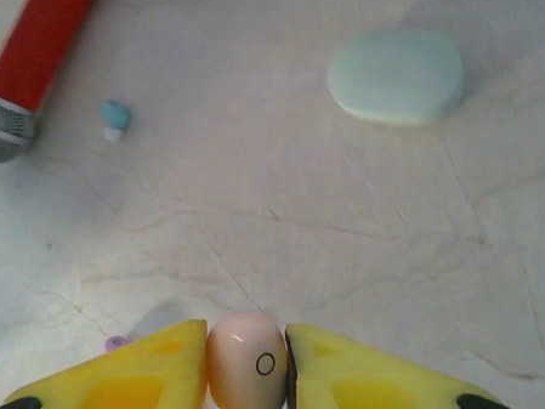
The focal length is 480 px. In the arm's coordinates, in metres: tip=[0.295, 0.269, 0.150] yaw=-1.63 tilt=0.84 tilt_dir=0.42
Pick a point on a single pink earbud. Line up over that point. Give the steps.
Single pink earbud: pixel (247, 361)
Going straight down, the gripper lands at: (248, 347)
Error right in the image ≈ 0.005 m
Error up in the image ≈ -0.002 m
Image right, in the arm's axes = (cos(yaw), sin(yaw)) = (cos(-1.63), sin(-1.63)) = (-0.059, -0.998)
Image up, in the arm's axes = (-sin(yaw), cos(yaw)) = (0.998, -0.059)
Move = error right × image right + error up × image up = 0.005 × (-0.059, -0.998) + (-0.002) × (0.998, -0.059) = (-0.002, -0.005) m
Goal = tip + move = (0.295, 0.269) + (-0.002, -0.005) = (0.293, 0.264) m
Length of the move = √((-0.002)² + (-0.005)²) = 0.005 m
Lined up before the move (within 0.02 m)? 0.005 < 0.02, so yes
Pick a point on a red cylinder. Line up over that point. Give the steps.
Red cylinder: pixel (58, 3)
Going straight down, the gripper lands at: (248, 347)
Error right in the image ≈ -0.201 m
Error up in the image ≈ 0.208 m
Image right, in the arm's axes = (cos(yaw), sin(yaw)) = (cos(-1.63), sin(-1.63)) = (-0.059, -0.998)
Image up, in the arm's axes = (-sin(yaw), cos(yaw)) = (0.998, -0.059)
Move = error right × image right + error up × image up = -0.201 × (-0.059, -0.998) + 0.208 × (0.998, -0.059) = (0.219, 0.188) m
Goal = tip + move = (0.295, 0.269) + (0.219, 0.188) = (0.514, 0.457) m
Length of the move = √(0.219² + 0.188²) = 0.289 m
Lined up before the move (within 0.02 m)? 0.289 ≥ 0.02, so no
